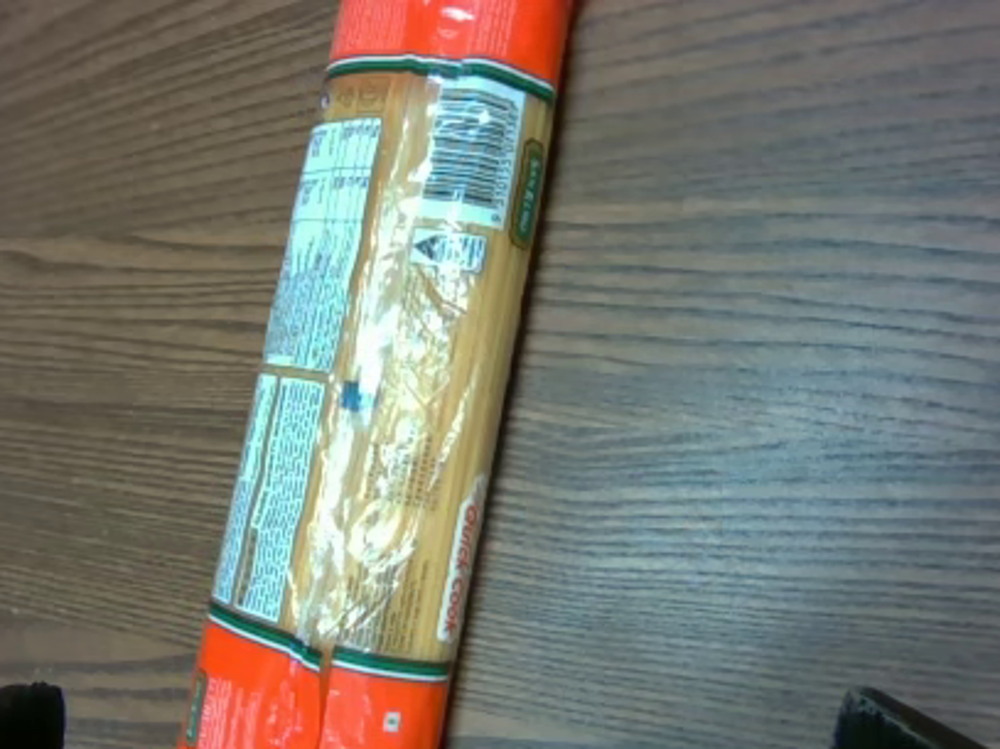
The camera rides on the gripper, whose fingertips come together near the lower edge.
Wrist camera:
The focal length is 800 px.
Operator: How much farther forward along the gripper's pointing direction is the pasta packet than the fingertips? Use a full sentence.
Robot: To be level with the pasta packet, the gripper must still advance 0.14 meters.
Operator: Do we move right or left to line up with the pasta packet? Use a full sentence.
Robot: With the gripper as reference, the pasta packet sits to the left.
